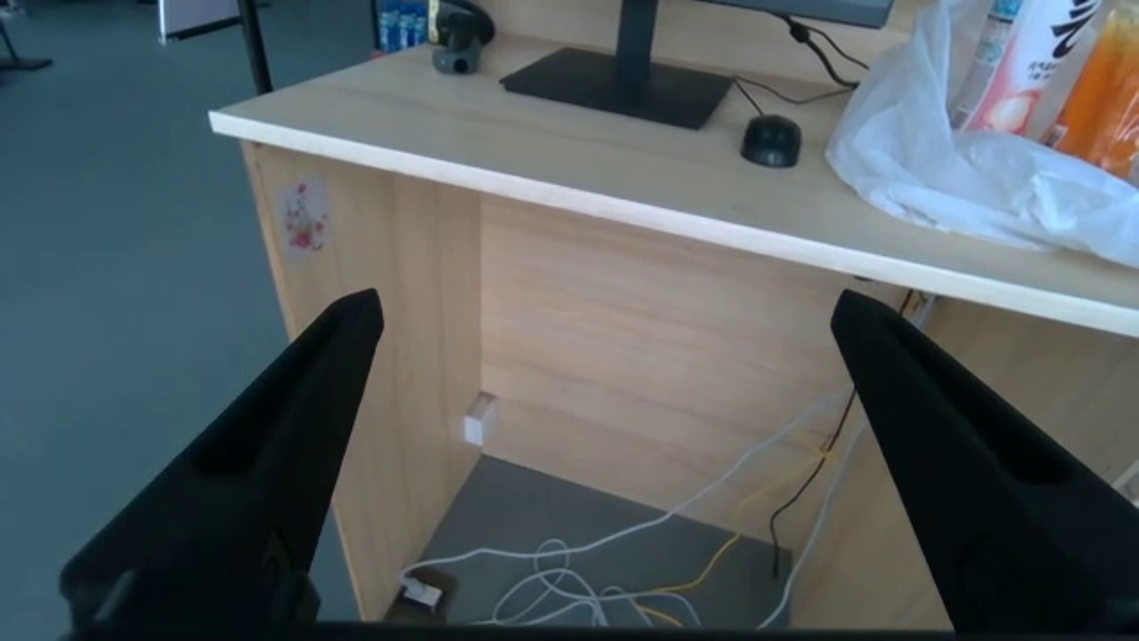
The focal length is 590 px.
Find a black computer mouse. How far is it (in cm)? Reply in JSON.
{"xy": [773, 139], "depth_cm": 53.3}
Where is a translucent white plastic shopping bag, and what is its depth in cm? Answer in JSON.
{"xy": [979, 184], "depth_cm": 42.8}
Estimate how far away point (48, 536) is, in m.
1.25
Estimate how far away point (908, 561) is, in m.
0.77
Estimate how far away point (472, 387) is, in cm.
125.3
